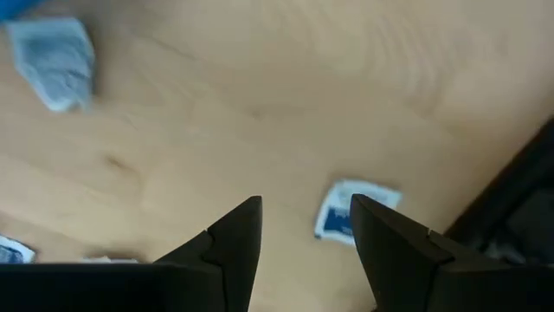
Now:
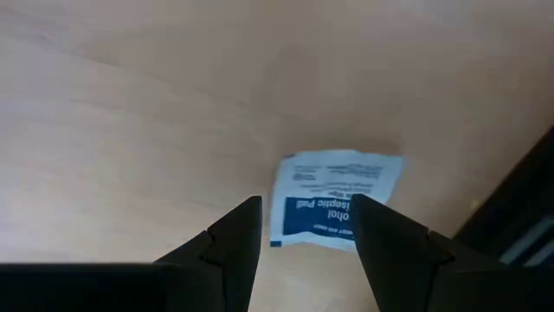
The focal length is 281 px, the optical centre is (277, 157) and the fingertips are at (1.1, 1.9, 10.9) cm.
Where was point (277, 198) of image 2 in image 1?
[324, 208]
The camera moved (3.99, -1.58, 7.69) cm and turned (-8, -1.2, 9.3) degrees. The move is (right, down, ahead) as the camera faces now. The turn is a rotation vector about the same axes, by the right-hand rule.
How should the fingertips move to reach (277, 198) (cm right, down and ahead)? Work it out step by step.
Same point in image 1: (324, 208)
Lens distortion: small
Corrected for the turn = (324, 208) rotated by (8, 1.2, -9.3) degrees = (334, 160)
Parallax in x = 334 - 277 = 57 px
Pixels from centre = 334 - 277 = 57 px
Depth = (focal length * move right - pixels from centre * move ahead) / parallax = (281 * 3.99 - 57 * 7.69) / 57 = (1121.19 - 438.33) / 57 = 682.86 / 57 = 12.0 cm
Right of the camera = (x - centre x) * depth / focal length = (277 - 277) * 12.0 / 281 = 0.0 cm
Down from the camera = (y - centre y) * depth / focal length = (198 - 157) * 12.0 / 281 = 1.8 cm
Offset = (right, down, depth) - fingertips = (0.0, 1.8, 12.0) - (1.1, 1.9, 10.9) = (-1.1, -0.1, 1.1) cm
Between the fingers? maybe
